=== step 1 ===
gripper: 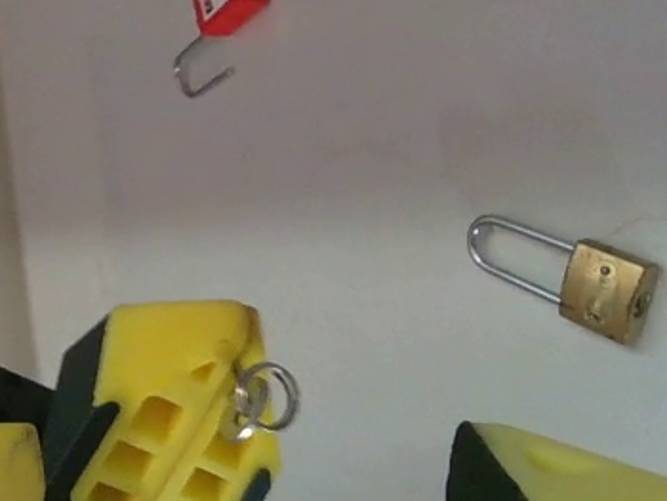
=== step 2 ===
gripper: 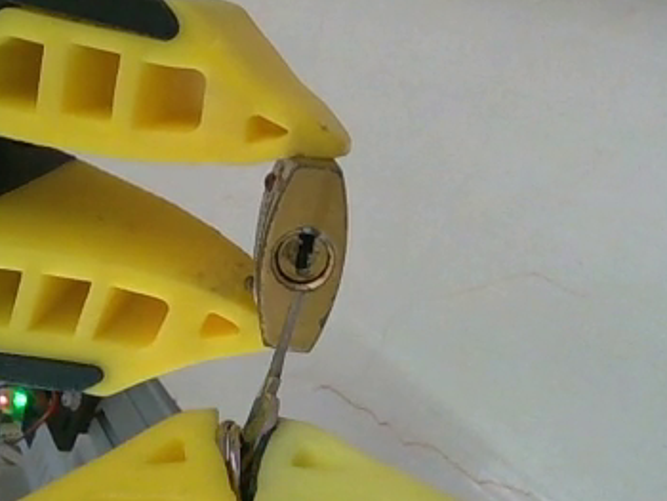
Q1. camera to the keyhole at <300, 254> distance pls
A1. About 11.4 centimeters

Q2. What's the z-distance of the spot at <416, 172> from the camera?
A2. About 29.1 centimeters

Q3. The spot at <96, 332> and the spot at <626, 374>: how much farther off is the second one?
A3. About 9.7 centimeters

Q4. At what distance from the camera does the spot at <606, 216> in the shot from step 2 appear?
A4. About 23.3 centimeters

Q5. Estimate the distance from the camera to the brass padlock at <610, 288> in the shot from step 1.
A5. About 26.9 centimeters

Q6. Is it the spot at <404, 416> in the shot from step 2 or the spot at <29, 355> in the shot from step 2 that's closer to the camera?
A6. The spot at <29, 355> in the shot from step 2

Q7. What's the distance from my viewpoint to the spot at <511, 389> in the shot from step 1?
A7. About 32.0 centimeters

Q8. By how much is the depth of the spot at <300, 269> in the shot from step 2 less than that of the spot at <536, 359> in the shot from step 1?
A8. 19.4 centimeters

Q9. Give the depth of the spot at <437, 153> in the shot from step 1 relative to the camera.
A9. About 32.9 centimeters

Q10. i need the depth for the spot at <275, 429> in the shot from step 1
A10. About 18.8 centimeters

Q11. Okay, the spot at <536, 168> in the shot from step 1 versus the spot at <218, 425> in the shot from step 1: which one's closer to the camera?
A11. The spot at <218, 425> in the shot from step 1

